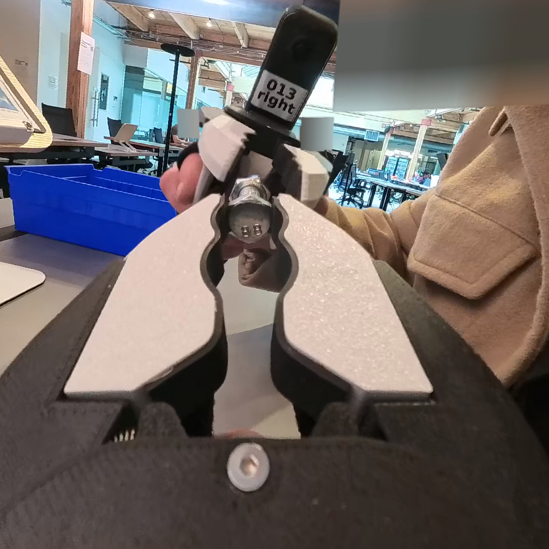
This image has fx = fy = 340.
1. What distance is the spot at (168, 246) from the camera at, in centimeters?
9.6
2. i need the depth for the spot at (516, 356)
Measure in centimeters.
22.8
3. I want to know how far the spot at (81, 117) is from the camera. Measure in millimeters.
3944
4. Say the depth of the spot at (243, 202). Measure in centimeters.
12.1
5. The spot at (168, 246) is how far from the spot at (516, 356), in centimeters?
22.6
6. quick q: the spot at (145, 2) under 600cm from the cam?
Yes
